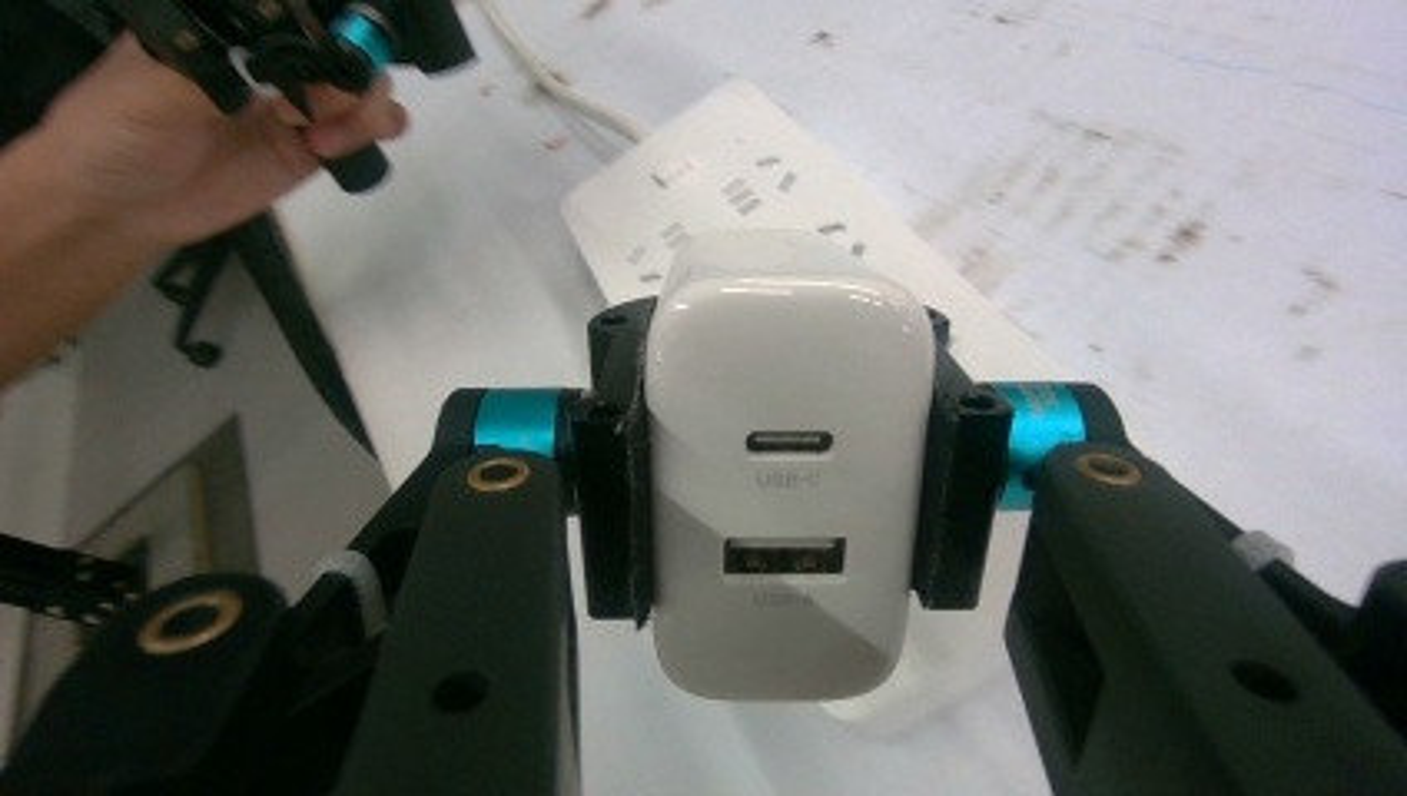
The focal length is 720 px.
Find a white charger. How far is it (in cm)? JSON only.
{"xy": [788, 343], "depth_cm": 8.2}
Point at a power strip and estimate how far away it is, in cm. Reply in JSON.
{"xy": [731, 170], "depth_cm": 24.7}
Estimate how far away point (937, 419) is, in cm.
8.5
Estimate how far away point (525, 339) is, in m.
0.294
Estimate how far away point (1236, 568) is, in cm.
6.0
